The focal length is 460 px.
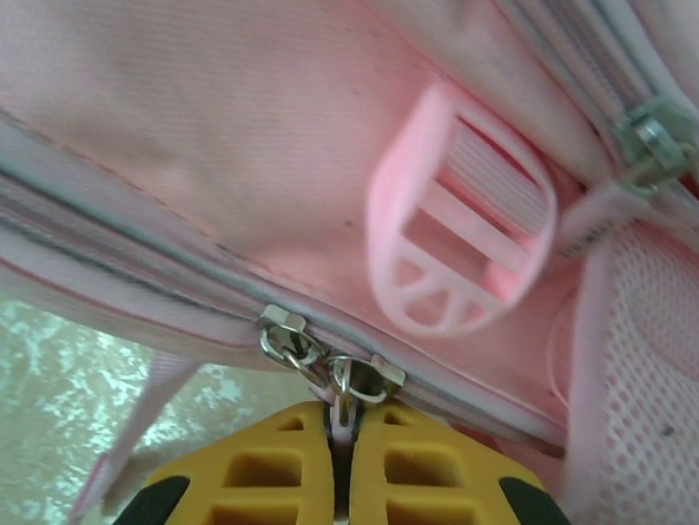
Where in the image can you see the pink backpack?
(203,116)

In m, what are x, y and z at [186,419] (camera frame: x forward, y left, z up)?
(0.209, 0.074, -0.071)

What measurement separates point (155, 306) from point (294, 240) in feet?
0.093

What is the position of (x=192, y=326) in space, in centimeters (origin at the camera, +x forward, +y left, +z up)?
(8.7, 3.0, -1.2)

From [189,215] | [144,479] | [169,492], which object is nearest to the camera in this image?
[169,492]

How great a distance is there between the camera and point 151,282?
83 mm

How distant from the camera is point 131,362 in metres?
0.219

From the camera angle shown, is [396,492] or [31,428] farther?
[31,428]

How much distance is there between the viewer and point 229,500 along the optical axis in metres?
0.060

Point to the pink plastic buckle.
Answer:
(462, 228)

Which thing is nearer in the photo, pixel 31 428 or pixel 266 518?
pixel 266 518

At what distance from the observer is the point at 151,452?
0.672ft

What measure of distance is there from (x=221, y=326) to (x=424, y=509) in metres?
0.049

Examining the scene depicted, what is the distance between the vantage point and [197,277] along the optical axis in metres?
0.084

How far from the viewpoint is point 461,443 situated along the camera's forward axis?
0.240 feet

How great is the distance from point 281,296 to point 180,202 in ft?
0.082

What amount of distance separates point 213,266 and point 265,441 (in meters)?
0.032

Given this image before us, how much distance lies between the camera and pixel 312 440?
0.074 metres

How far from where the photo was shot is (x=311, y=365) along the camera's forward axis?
8.9cm
